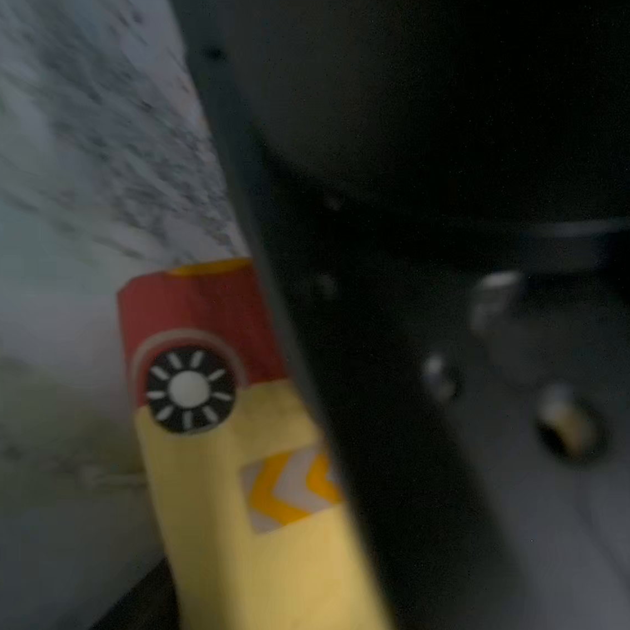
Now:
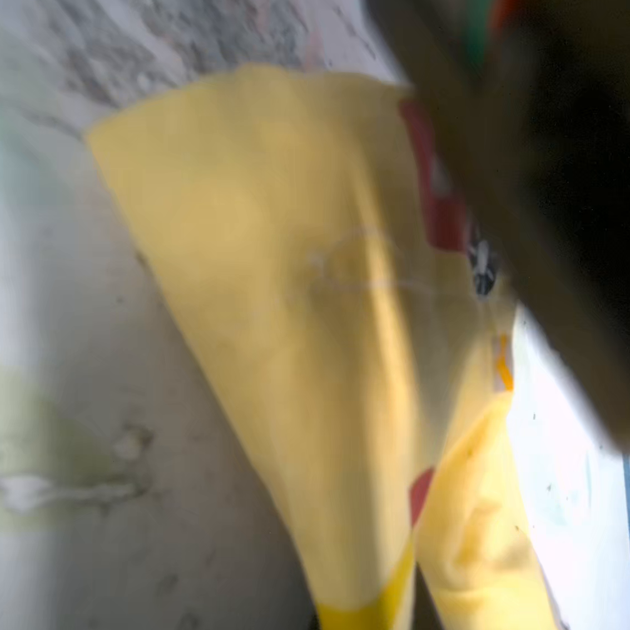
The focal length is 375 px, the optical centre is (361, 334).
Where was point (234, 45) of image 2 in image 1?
[210, 178]
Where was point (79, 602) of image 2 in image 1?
[120, 553]
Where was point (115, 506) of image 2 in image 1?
[141, 489]
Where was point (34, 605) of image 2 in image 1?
[94, 552]
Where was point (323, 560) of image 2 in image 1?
moved
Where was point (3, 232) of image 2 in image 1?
[79, 311]
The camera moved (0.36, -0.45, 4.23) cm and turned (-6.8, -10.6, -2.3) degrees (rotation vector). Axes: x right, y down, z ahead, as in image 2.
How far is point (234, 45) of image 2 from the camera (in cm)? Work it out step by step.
Same point in image 1: (210, 178)
Lens distortion: small, but non-square pixels can throw off triangulation
Depth ≈ 8.7 cm
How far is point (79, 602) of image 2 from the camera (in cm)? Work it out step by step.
Same point in image 1: (120, 553)
Lens distortion: small, but non-square pixels can throw off triangulation
Depth ≈ 5.8 cm
